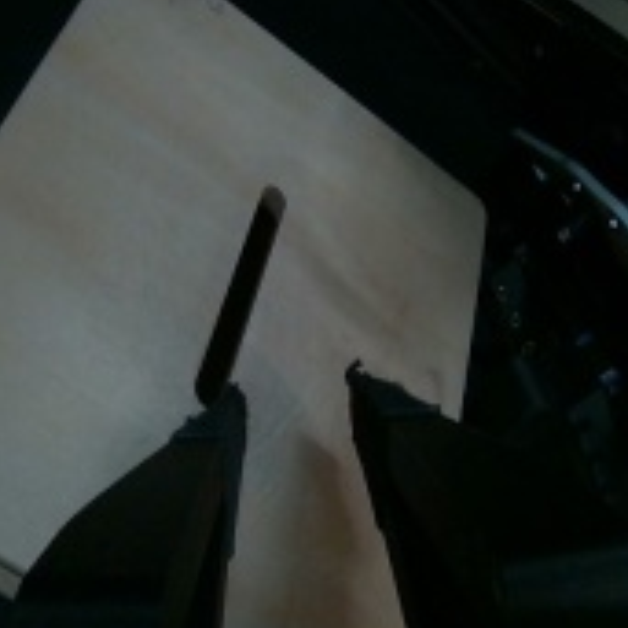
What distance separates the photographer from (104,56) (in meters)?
0.18

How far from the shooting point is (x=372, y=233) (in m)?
0.20

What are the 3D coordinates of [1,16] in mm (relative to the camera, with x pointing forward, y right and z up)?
(297, -166, 119)

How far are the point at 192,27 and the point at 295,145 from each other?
1.83 inches

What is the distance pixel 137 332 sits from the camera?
156 mm

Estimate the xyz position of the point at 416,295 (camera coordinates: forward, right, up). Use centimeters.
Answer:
(20.2, 3.6, 0.5)

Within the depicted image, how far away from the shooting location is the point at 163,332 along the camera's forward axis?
15.9cm

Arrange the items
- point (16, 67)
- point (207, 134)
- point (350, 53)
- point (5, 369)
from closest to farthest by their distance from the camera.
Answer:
point (5, 369) → point (207, 134) → point (16, 67) → point (350, 53)

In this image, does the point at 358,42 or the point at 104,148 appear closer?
the point at 104,148

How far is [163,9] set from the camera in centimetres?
19.4

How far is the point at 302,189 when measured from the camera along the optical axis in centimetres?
19.5

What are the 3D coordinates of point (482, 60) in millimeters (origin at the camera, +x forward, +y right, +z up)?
(464, 134, 151)

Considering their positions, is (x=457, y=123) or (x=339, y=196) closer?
(x=339, y=196)

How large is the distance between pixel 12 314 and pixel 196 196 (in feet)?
0.19

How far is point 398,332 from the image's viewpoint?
0.635 ft

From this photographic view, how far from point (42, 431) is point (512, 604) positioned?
0.369 ft

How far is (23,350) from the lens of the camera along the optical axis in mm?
141

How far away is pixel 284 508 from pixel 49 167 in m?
0.10

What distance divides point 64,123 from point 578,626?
6.21 inches

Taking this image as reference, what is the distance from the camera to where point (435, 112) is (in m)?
0.42

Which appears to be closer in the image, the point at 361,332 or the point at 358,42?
the point at 361,332

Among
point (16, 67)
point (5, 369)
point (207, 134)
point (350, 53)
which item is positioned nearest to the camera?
point (5, 369)
